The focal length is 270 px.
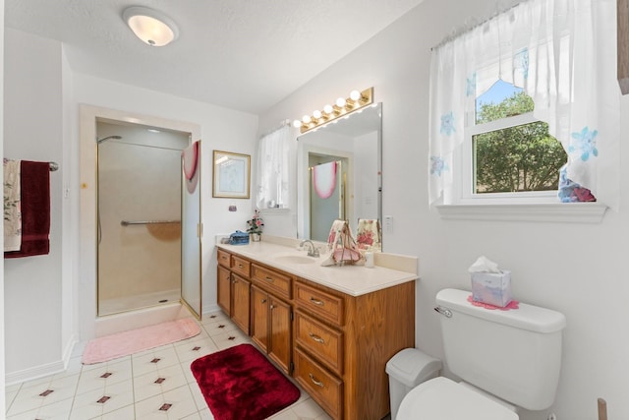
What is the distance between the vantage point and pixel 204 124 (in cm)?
309

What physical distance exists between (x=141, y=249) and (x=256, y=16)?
10.5 feet

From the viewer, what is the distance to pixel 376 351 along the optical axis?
4.75ft

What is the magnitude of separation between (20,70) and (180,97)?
1.23 metres

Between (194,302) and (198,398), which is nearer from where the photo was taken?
(198,398)

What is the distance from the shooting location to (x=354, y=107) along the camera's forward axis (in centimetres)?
206

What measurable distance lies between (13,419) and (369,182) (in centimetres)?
261

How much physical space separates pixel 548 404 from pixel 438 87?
153 centimetres

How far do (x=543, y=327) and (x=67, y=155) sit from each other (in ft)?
10.9

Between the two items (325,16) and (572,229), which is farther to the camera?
(325,16)

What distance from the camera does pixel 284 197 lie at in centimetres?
286

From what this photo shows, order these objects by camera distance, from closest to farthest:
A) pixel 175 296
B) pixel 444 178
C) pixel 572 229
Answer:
pixel 572 229
pixel 444 178
pixel 175 296

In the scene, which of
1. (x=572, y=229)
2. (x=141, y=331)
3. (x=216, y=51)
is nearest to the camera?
(x=572, y=229)

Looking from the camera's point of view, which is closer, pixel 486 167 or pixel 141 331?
pixel 486 167

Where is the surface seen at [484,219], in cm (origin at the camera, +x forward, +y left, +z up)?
(136, -86, -5)

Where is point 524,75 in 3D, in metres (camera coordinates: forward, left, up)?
(1.19, -0.92, 0.59)

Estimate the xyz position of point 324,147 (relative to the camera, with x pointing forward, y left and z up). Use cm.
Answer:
(242, -9, 56)

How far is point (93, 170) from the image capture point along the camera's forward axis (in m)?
2.49

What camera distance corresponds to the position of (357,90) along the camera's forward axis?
2074mm

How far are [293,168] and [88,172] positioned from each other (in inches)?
73.7

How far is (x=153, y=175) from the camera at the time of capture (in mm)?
3654

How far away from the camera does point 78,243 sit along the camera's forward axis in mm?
2436

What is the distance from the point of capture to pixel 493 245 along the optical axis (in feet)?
4.37
